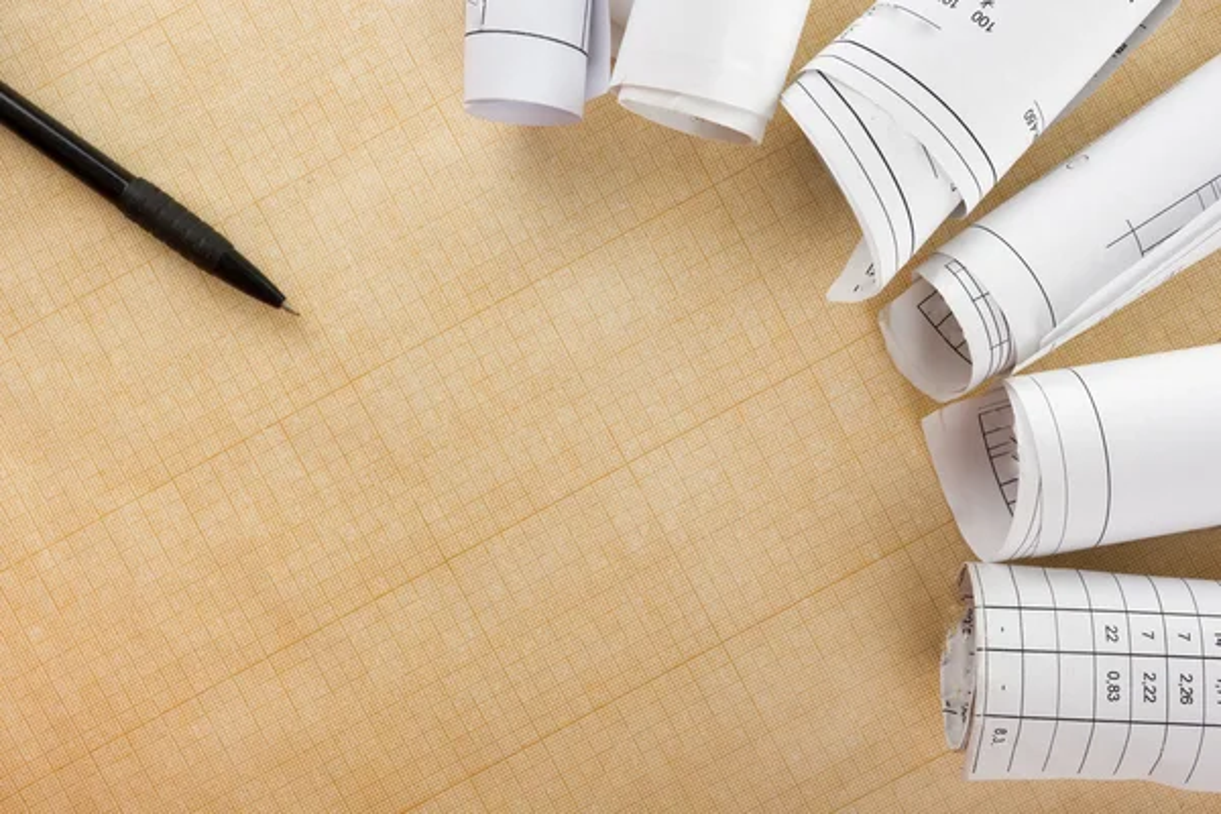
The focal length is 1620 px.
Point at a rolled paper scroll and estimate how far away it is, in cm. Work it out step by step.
Pixel: (1069, 249)
Endpoints: (902, 371), (1219, 131)
Apparent span = √((1219 - 902)² + (371 - 131)²) = 398 px
Real span ≈ 10.0 cm
Depth = focal length × real span / apparent span = 1620 × 10.0 / 398 = 40.7 cm
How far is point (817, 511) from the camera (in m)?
0.434
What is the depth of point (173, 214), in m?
0.424
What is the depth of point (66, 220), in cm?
43.1
